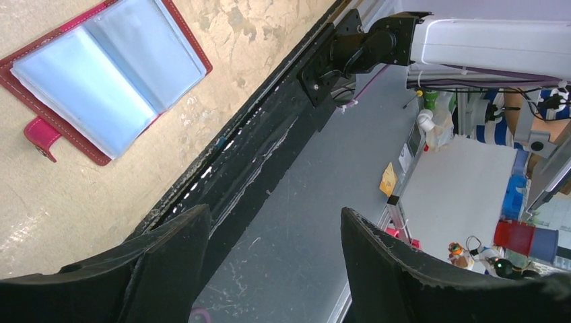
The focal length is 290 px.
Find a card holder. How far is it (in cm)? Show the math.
Pixel: (122, 81)
Edges: (26, 127), (191, 32)
Size in pixels = sqrt((191 - 26)^2 + (127 - 32)^2) = 190 px
Actual size ≈ 17.1 cm
Distance = focal length * actual size / size in pixels = 290 * 17.1 / 190 = 26.1 cm
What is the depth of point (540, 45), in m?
0.31
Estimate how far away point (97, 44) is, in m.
0.24
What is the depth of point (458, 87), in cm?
70.8
